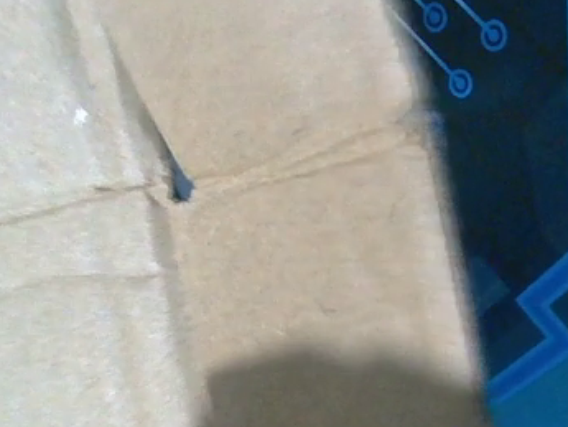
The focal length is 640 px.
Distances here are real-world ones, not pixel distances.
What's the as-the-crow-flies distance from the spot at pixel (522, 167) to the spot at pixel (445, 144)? The distance separating the spot at pixel (522, 167) and the spot at pixel (445, 144) is roughly 57 mm.
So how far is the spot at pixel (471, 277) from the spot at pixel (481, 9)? The real-world distance between the spot at pixel (471, 277) and the spot at pixel (481, 9) is approximately 175 mm.
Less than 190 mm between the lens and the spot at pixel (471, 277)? no
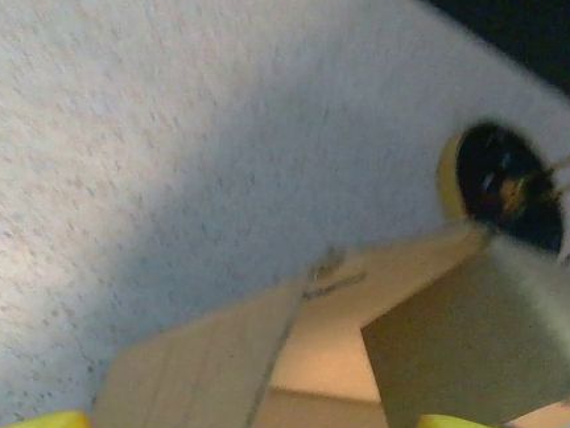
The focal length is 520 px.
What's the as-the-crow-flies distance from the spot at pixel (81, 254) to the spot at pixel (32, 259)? The distance separating the spot at pixel (81, 254) and the spot at pixel (32, 259) is roughly 28 mm.
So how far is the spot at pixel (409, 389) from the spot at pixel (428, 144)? The real-world distance between the spot at pixel (409, 389) and the spot at pixel (428, 144) is approximately 377 mm.
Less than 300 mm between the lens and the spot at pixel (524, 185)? no
